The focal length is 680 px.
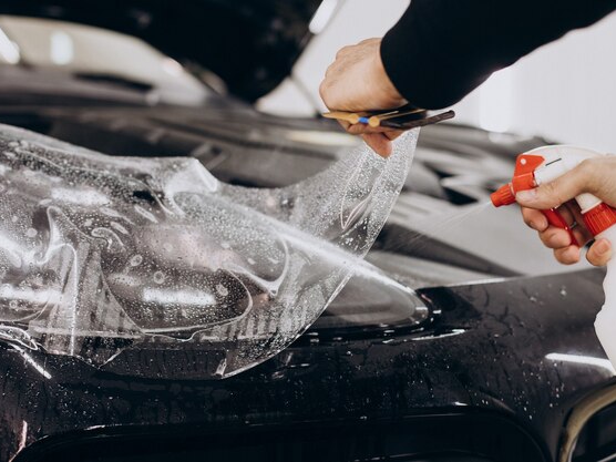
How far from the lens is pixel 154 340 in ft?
2.78

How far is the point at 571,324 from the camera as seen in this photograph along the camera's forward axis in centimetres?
106

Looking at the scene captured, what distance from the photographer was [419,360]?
0.93m

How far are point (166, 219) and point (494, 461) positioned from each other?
577 mm

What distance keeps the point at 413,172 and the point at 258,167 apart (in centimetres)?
37

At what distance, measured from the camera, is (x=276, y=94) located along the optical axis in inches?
94.0

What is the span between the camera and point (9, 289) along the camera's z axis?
85 cm

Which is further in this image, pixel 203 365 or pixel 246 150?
pixel 246 150

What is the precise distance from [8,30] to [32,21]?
76 mm

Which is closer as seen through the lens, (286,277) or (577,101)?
(286,277)

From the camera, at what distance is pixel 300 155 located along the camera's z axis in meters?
1.59

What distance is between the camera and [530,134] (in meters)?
2.11

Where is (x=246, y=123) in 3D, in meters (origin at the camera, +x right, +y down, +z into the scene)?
(-0.17, -0.30, 1.88)

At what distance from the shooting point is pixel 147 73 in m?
2.23

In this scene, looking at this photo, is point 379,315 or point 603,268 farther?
point 603,268

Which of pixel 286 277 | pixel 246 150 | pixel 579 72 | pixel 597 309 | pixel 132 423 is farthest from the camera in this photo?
pixel 579 72

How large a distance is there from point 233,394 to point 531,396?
417 millimetres

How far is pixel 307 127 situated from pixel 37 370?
49.8 inches

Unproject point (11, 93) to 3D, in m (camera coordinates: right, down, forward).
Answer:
(-0.78, -0.36, 1.78)

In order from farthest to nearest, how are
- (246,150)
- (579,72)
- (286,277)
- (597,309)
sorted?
1. (579,72)
2. (246,150)
3. (597,309)
4. (286,277)

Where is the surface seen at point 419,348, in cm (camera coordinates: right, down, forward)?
(15, 16, 94)

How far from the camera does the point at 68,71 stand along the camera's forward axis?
2.03 meters

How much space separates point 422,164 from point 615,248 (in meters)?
0.87
